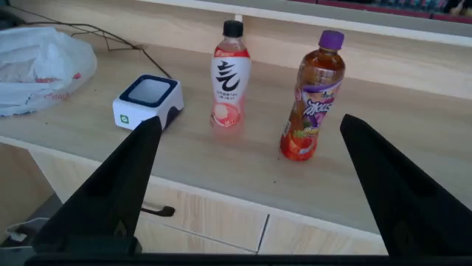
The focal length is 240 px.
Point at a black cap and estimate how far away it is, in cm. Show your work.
Position in the image: (233, 29)
Edge pixels: (223, 27), (242, 30)
Span in the image = √((242 − 223)² + (30 − 27)²) = 19 px
Real span ≈ 2.6 cm
Distance = focal length × real span / span in the image = 240 × 2.6 / 19 = 32.8 cm
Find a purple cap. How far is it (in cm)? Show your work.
Position in the image: (332, 40)
Edge pixels: (329, 48), (333, 30)
Span in the image = √((333 − 329)² + (48 − 30)²) = 18 px
Real span ≈ 2.3 cm
Distance = focal length × real span / span in the image = 240 × 2.3 / 18 = 30.7 cm
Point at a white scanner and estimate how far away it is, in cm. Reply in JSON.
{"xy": [147, 103], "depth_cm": 43.6}
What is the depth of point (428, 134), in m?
0.527
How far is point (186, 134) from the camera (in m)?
0.467
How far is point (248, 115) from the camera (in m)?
0.522
